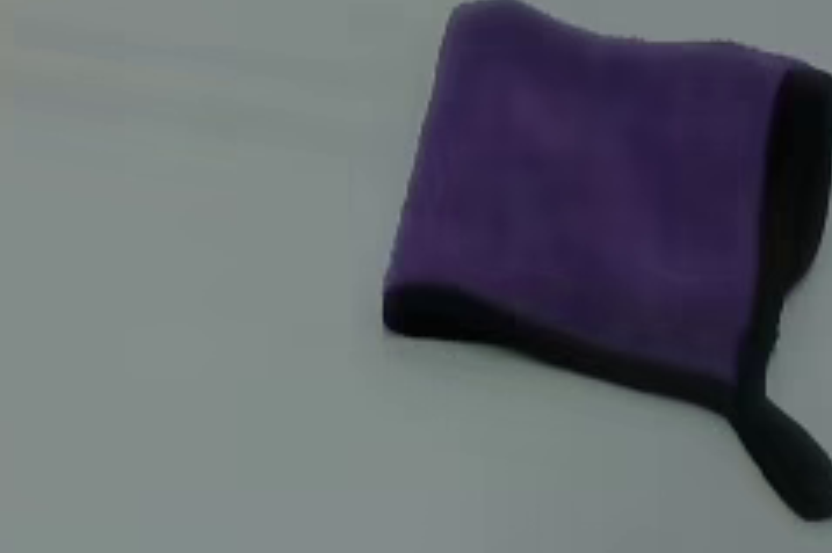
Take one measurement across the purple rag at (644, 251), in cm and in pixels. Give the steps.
Physical size ~ 10.9 cm
Edge pixels: (407, 194), (793, 287)
Size in pixels = sqrt((793 - 407)**2 + (287 - 194)**2) = 397 px
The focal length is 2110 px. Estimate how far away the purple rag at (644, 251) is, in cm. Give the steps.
Depth = focal length * physical size / size in pixels = 2110 * 10.9 / 397 = 57.9 cm
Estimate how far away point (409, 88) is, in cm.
63.5
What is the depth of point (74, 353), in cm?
58.1
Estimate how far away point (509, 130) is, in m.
0.598
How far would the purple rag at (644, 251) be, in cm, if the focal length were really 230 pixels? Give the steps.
Depth = focal length * physical size / size in pixels = 230 * 10.9 / 397 = 6.3 cm
